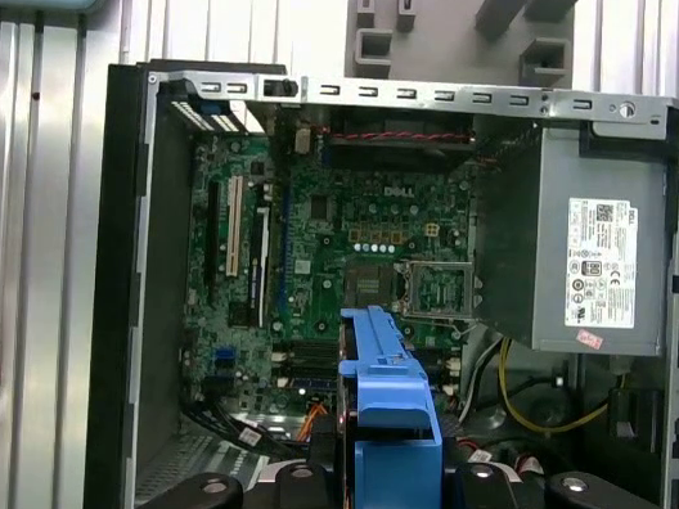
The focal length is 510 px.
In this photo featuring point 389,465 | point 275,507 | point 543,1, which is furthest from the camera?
point 543,1

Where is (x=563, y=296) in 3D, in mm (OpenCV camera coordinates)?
(136, 25, 306)

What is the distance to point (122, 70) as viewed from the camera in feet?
0.958

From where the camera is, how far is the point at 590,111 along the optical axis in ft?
0.960

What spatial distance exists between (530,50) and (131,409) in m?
0.412

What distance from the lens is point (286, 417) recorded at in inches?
17.53

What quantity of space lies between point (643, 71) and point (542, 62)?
0.107 meters

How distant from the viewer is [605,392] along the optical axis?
407 millimetres

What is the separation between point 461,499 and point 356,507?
1.09 inches

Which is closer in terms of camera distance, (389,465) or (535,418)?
(389,465)

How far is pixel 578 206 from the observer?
1.003 ft

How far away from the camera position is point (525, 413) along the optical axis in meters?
0.455

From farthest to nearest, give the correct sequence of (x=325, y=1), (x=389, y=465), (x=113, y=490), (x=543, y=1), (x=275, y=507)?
(x=325, y=1)
(x=543, y=1)
(x=113, y=490)
(x=389, y=465)
(x=275, y=507)

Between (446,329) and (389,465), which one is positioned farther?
(446,329)

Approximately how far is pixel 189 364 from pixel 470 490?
1.228 feet

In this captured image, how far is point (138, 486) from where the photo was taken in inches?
12.28

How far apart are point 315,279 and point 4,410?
1.021ft

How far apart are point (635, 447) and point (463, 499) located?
265mm

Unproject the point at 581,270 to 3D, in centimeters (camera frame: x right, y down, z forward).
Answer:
(14.7, 1.0, 30.6)

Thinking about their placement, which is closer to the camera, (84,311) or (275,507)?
(275,507)

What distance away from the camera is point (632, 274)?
12.00 inches

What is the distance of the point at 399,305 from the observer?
445mm

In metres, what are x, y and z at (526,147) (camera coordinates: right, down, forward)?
(0.123, -0.071, 0.332)
